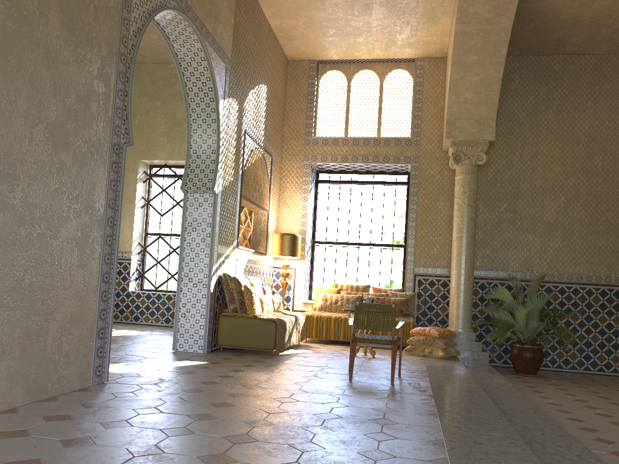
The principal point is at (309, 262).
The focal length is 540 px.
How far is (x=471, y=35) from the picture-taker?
1193cm

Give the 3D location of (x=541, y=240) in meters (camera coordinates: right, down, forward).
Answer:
(6.08, -0.57, 14.03)

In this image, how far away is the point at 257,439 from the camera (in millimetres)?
4762

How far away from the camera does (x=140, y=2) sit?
730cm

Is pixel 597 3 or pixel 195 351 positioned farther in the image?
pixel 597 3

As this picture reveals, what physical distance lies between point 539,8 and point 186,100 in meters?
8.16

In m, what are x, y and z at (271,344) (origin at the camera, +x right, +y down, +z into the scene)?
(-0.75, 1.60, 10.44)

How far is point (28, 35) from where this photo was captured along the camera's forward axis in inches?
207

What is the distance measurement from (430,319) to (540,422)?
24.6 feet

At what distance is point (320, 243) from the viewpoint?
16.1m

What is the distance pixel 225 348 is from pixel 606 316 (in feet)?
31.5

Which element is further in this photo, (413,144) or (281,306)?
(413,144)

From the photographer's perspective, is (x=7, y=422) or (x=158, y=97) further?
(x=158, y=97)

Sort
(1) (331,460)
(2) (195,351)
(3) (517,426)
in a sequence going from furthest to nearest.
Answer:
(2) (195,351) > (3) (517,426) > (1) (331,460)

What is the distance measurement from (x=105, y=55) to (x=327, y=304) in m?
8.92

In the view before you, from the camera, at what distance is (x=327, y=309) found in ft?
46.4

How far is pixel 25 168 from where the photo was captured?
530 centimetres

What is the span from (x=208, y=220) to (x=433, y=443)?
675 cm

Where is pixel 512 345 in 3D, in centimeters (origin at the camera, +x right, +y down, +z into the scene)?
(532, 220, 1400)

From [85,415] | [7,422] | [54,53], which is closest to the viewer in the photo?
[7,422]

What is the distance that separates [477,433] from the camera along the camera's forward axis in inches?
215

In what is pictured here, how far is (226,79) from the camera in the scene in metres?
10.7

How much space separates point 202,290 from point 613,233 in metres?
10.5
